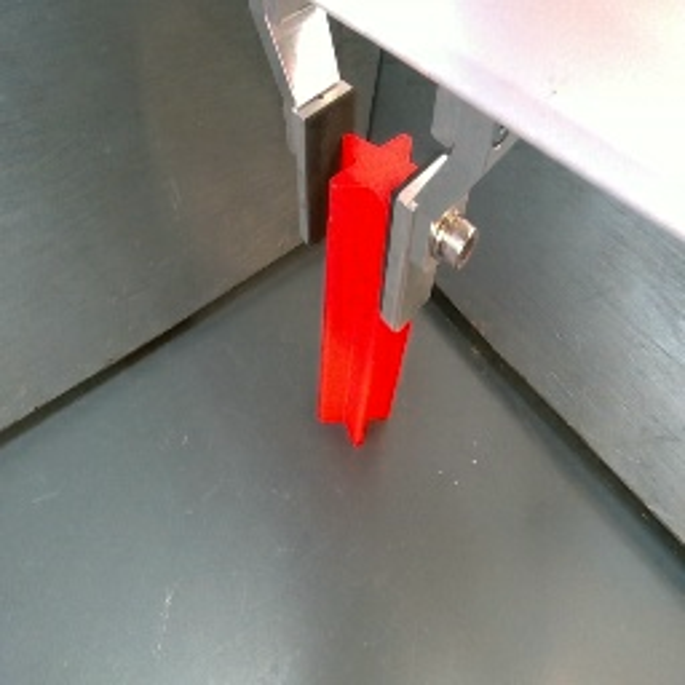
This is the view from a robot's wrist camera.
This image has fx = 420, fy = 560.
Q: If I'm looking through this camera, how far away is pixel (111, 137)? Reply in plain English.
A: 7.7 inches or so.
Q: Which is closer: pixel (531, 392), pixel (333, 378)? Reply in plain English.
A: Pixel (333, 378) is nearer the lens.
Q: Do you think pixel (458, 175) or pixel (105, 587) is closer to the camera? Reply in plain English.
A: Pixel (458, 175) is in front.
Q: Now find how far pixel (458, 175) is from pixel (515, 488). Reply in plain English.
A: About 5.3 inches.
